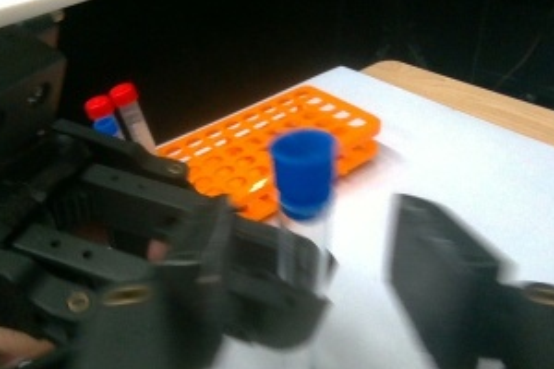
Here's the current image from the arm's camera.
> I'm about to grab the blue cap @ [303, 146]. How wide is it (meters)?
0.011 meters
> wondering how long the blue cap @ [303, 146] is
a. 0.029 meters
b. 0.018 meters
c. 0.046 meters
b
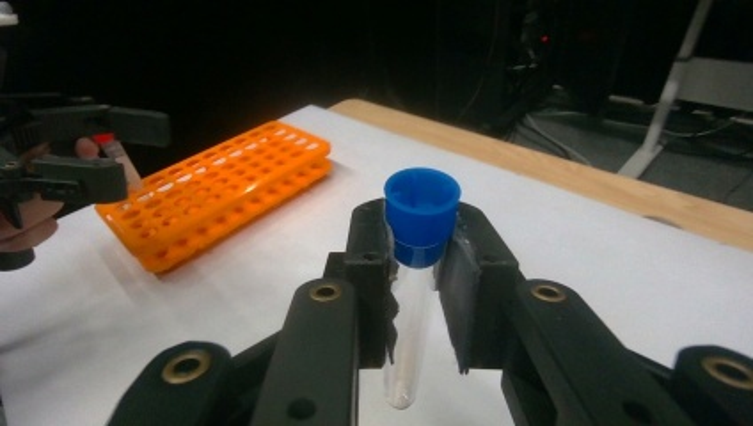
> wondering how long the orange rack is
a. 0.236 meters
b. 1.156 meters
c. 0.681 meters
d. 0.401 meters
a
